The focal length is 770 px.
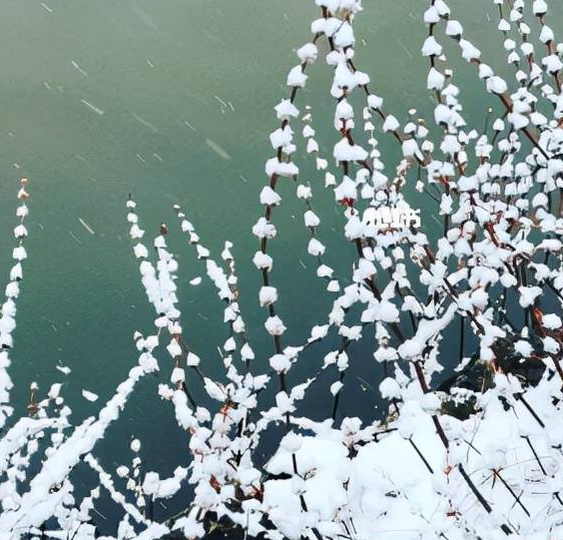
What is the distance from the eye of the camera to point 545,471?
2.74 metres

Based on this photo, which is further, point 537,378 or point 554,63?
point 537,378

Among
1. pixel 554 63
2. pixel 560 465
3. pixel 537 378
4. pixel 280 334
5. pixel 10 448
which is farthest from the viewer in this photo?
pixel 10 448

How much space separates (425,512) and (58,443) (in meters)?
3.72

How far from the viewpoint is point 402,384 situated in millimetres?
3626

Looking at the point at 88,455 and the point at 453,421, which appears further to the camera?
the point at 88,455

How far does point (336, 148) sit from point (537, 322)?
1.10 meters

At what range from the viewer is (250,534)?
321 cm

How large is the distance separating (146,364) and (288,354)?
4.84ft

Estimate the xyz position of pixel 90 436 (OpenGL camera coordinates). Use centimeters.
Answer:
(-92, -80, -409)

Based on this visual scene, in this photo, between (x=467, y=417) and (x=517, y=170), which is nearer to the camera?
(x=467, y=417)

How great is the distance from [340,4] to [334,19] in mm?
51

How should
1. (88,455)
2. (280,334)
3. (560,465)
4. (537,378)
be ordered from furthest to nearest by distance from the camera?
(88,455)
(537,378)
(560,465)
(280,334)

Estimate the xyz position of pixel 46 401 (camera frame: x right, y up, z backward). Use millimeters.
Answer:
(-1563, -873, -5676)

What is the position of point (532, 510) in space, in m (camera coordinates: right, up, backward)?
(0.93, -0.88, -2.84)

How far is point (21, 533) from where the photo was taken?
153 inches

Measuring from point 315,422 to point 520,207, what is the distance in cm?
226

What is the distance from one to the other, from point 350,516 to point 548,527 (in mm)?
713

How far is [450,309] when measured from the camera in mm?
2766

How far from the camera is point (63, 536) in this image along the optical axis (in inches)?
197

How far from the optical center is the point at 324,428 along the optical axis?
2.89 m

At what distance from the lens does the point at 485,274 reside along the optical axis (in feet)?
7.77

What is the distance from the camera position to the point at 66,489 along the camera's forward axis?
14.2ft
